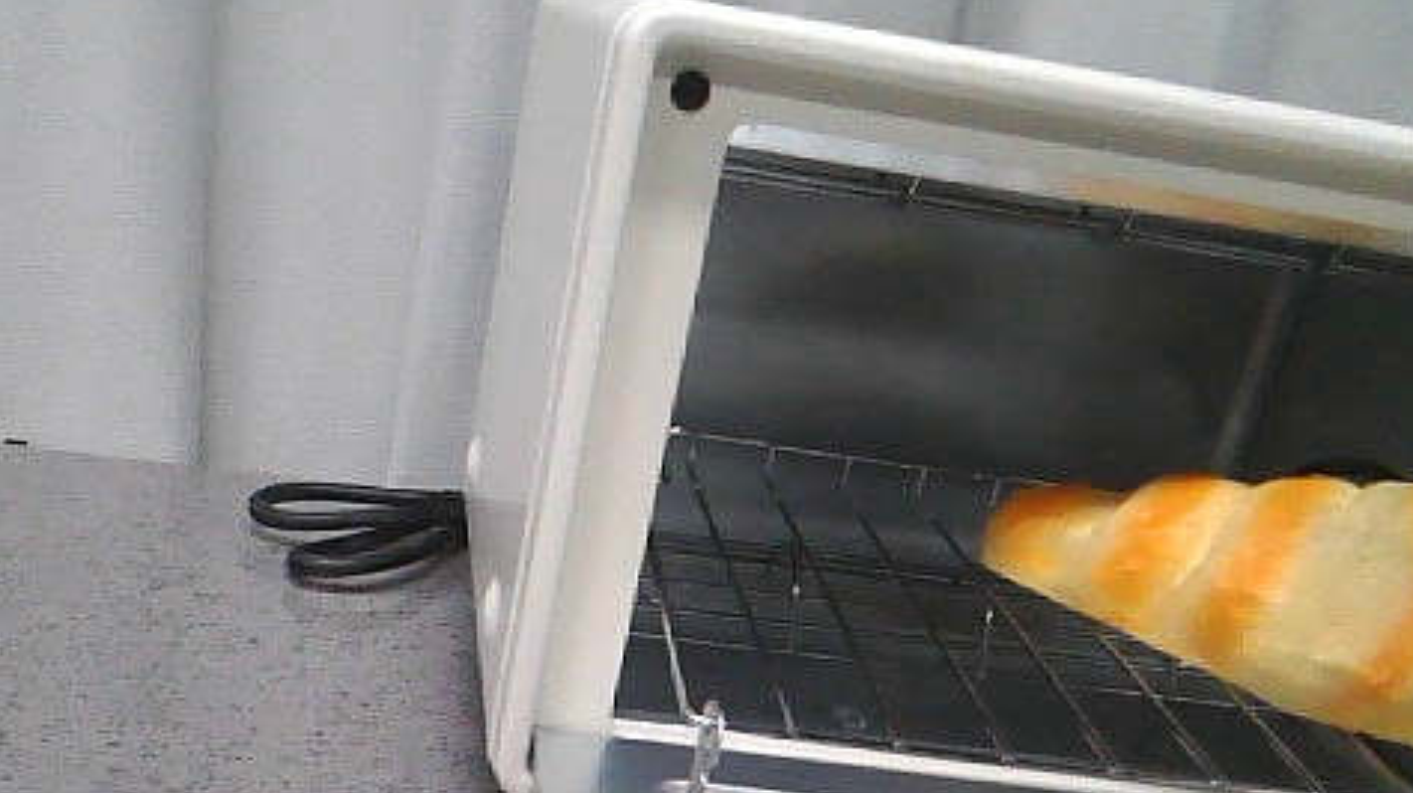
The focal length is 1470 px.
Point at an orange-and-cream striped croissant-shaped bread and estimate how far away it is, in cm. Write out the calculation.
Position in the image: (1357, 603)
Endpoints: (1243, 685), (1292, 479)
Size in the image = sqrt((1292 - 1243)**2 + (685 - 479)**2) = 212 px
Actual size ~ 5.2 cm
Depth = focal length * actual size / size in the image = 1470 * 5.2 / 212 = 36.1 cm
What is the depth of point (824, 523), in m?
0.551
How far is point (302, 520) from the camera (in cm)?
53.6
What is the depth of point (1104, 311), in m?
0.528
